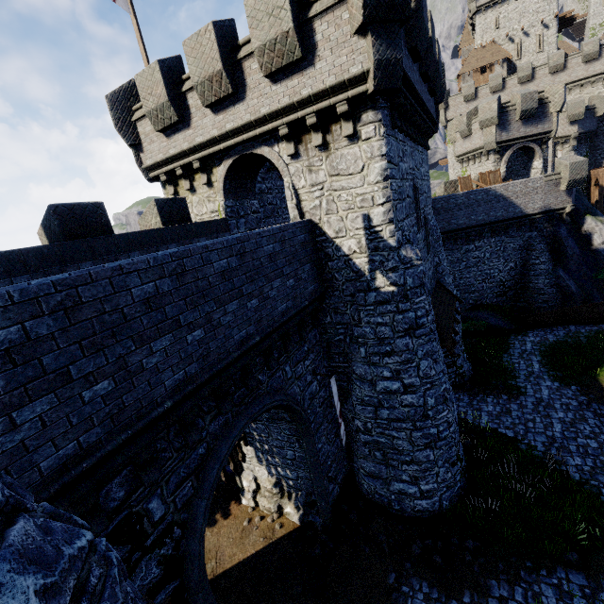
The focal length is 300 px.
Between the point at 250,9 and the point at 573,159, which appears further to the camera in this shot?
the point at 573,159

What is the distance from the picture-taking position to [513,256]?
79.2 feet

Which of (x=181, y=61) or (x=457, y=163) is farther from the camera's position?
(x=457, y=163)

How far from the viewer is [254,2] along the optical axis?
8102 millimetres

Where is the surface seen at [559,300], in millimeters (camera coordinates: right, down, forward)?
(20025, -110, 23516)

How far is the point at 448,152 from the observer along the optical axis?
144 feet

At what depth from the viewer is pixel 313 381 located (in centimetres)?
1107

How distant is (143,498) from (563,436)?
16015 millimetres

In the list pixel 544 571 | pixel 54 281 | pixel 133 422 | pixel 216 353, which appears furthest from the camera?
pixel 544 571

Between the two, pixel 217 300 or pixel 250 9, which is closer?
pixel 217 300

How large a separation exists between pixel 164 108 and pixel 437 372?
13218mm

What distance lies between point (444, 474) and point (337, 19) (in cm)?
1449

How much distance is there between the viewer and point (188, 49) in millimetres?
9422

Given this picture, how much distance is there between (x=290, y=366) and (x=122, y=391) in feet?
18.5

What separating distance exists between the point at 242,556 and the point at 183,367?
993 centimetres

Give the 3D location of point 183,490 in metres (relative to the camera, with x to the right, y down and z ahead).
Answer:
(-2.41, 3.83, 6.14)

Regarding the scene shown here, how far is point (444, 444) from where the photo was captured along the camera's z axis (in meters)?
10.7

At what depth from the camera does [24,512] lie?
2.18m

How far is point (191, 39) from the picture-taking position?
927 cm

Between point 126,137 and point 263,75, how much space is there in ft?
22.0

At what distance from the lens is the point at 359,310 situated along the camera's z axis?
1072 cm

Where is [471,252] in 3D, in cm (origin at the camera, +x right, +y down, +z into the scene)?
(1344, -393, 2395)

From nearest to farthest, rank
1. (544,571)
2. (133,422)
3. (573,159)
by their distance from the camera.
(133,422), (544,571), (573,159)
